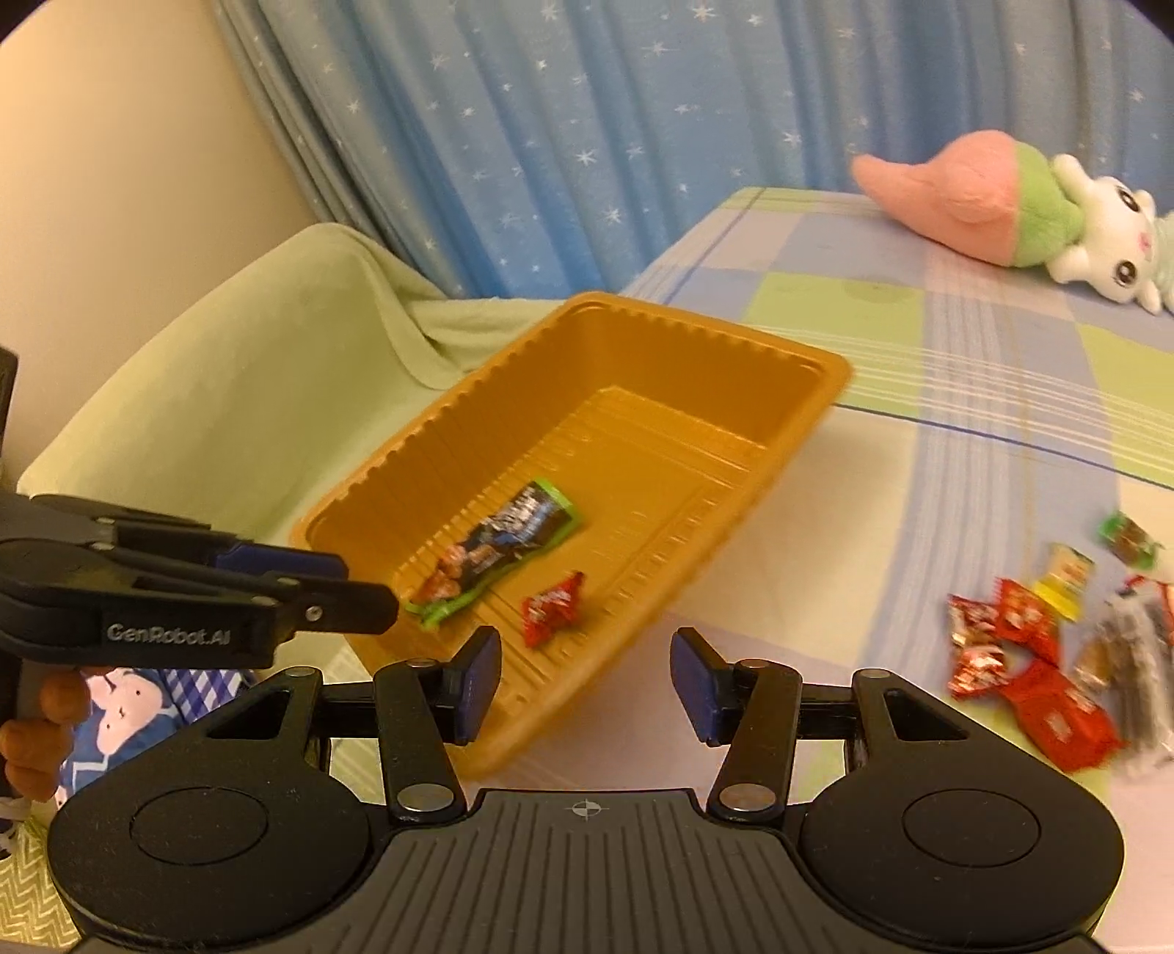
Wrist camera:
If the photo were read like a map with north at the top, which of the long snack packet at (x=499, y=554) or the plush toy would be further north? the plush toy
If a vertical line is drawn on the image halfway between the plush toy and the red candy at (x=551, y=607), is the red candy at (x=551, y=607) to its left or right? left
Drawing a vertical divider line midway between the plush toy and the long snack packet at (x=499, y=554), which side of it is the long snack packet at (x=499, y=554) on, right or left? left
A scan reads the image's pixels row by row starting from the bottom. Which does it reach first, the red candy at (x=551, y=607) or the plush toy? the red candy
